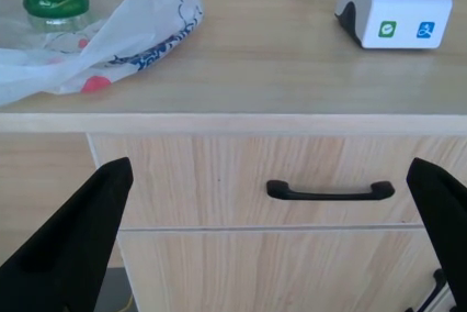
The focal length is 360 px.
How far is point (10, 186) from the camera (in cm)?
97.5
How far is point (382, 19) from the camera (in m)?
0.39
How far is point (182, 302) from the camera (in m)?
0.52
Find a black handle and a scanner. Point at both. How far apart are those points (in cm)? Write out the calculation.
Black handle: pixel (329, 196), depth ≈ 35.8 cm
Scanner: pixel (395, 6), depth ≈ 38.8 cm
Offset across the image ≈ 21.9 cm
Depth offset = 38.8 - 35.8 = 3.0 cm
Distance = √(offset across the image² + depth offset²) = √(21.9² + 3.0²) = 22.1 cm
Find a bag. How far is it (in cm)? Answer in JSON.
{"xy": [40, 55], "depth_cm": 29.8}
